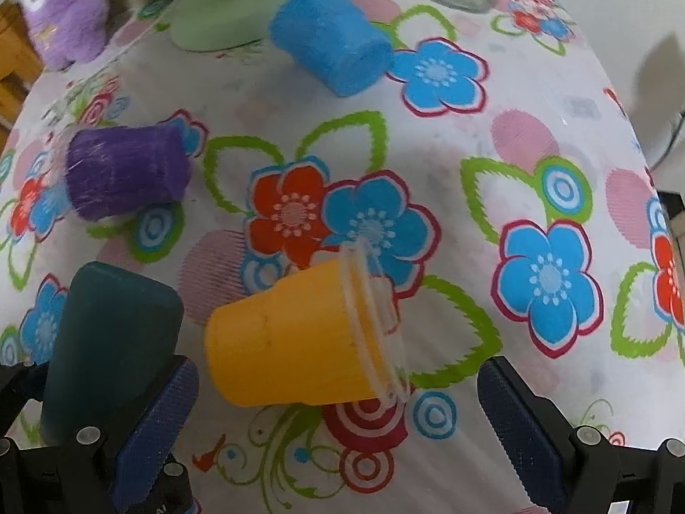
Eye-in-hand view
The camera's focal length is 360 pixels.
- With y pointing up, when moving the mouse from the orange cup at 318,338 to the blue cup at 318,27, is the vertical offset positive or negative?
- Positive
- Along the image's horizontal, which way should someone push the blue cup at 318,27 to move it toward the purple plush toy, left or right?
- Left
- To move the purple plush toy off the picture by the shortest route, should it be slid left or right?
- Left
- After a horizontal mirror of the image, is the purple cup at 119,171 found to the left or right of the orange cup at 318,338?
- Right
- If you tore the picture into two strips with a vertical tear separating the purple cup at 119,171 from the orange cup at 318,338, which strip would the purple cup at 119,171 be on, the left or right strip?
- Left
- Cropping in from just one edge, from which edge, bottom or top, would the purple cup at 119,171 survive longer than the blue cup at 318,27?
- Top
